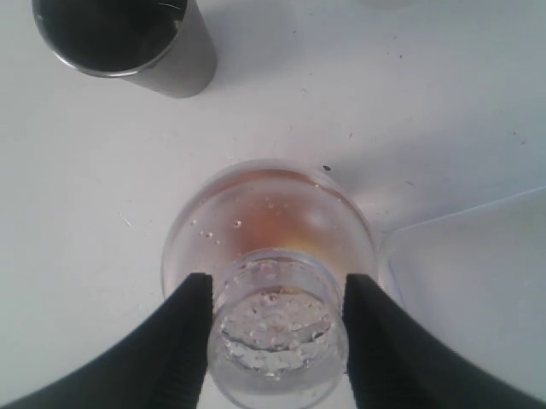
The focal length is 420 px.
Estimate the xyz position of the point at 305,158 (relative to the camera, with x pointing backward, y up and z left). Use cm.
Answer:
(-34.1, 2.2, -2.8)

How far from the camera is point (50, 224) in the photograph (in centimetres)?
35.7

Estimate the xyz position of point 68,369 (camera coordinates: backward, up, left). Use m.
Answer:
(-0.352, -0.152, 0.168)

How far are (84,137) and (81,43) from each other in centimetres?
12.0

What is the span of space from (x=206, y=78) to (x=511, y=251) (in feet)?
0.891

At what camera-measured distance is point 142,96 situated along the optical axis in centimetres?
35.4

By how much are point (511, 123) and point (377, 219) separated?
12.7 cm

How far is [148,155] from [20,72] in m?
0.134

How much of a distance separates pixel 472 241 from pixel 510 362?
0.095 m

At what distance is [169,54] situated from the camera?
0.763 ft

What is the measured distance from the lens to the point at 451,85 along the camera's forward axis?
13.15 inches

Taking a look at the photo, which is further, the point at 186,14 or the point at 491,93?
the point at 491,93

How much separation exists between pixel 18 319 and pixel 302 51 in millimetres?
325

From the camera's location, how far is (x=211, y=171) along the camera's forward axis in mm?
347

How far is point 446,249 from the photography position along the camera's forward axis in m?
0.329

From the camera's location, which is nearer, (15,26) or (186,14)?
(186,14)

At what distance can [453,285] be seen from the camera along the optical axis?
1.075 ft

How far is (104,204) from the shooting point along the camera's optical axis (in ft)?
1.160

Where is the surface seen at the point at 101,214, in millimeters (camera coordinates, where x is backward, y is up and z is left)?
(-354, -24, 142)

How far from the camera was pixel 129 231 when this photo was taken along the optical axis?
35.1 cm
